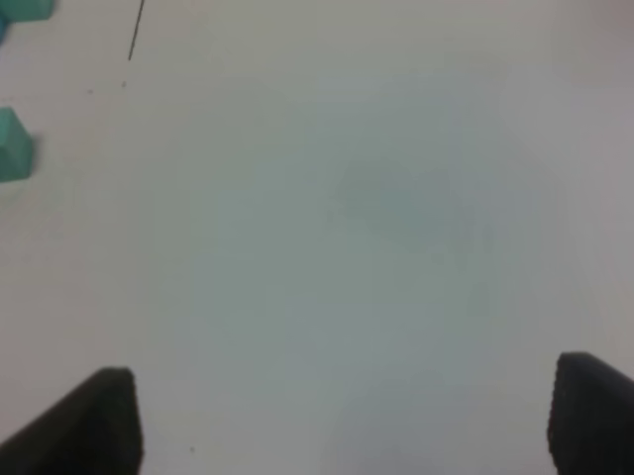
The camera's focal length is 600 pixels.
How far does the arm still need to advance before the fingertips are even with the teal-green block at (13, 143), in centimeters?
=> The remaining forward travel before the fingers are even with the teal-green block at (13, 143) is 36.0 cm.
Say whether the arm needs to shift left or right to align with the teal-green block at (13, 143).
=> Aligning the TCP with the teal-green block at (13, 143) requires a shift to the left.
